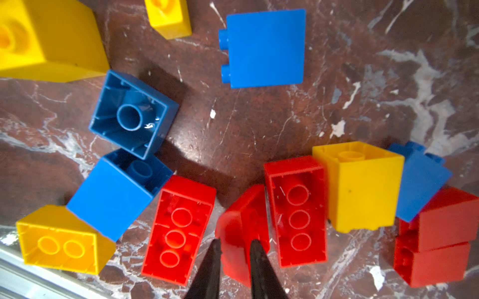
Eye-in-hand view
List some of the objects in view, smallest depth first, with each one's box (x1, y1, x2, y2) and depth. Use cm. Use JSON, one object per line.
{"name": "yellow toy block", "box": [145, 0, 192, 40], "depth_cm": 7.8}
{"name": "blue toy block", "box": [219, 9, 306, 88], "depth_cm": 8.5}
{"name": "yellow toy block", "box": [312, 142, 404, 233], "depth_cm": 8.5}
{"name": "blue toy block", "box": [66, 149, 173, 242], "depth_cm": 8.7}
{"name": "blue toy block", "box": [90, 70, 179, 160], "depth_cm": 9.5}
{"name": "red toy block", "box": [264, 156, 327, 268], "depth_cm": 10.2}
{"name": "red toy block", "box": [141, 175, 216, 286], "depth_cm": 10.2}
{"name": "blue toy block", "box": [388, 141, 452, 222], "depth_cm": 10.3}
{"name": "yellow toy block", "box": [16, 205, 116, 275], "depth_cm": 10.8}

